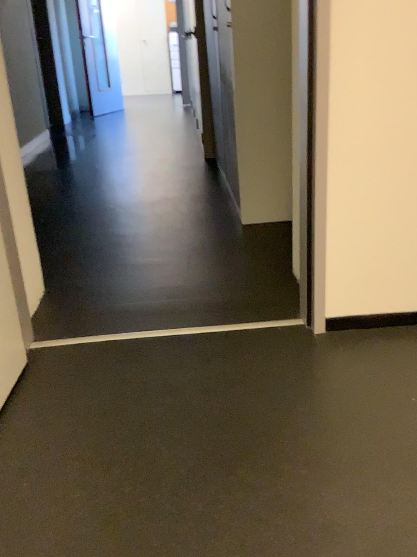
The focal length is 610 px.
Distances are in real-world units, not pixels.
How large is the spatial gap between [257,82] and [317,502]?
2203 millimetres

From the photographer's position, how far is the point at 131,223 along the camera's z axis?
3263mm

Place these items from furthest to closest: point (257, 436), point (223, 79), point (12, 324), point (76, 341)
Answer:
point (223, 79) → point (76, 341) → point (12, 324) → point (257, 436)

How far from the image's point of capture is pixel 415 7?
1617 mm

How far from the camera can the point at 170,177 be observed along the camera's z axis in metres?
4.20

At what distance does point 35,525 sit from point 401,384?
967mm

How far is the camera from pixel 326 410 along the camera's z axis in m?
1.53

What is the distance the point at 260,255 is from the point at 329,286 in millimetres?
798

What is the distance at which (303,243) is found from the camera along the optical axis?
6.99ft

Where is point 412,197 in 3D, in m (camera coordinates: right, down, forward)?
(0.61, -0.24, 1.81)

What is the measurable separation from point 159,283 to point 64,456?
1.07m

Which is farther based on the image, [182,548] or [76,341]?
[76,341]

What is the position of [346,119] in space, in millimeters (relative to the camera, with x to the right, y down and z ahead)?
(392, -450, 1717)

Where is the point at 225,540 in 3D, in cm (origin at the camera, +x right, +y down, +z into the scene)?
(3, 50, 116)

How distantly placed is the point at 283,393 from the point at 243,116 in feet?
5.69

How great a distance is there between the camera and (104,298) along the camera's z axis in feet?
7.58

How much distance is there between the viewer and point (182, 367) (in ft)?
5.86

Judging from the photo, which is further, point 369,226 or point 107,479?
point 369,226

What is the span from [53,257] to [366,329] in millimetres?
1515

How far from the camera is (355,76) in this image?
1.67 meters

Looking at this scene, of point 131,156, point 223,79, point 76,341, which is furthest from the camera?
point 131,156

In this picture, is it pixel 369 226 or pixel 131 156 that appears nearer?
pixel 369 226

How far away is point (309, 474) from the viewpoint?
131 cm
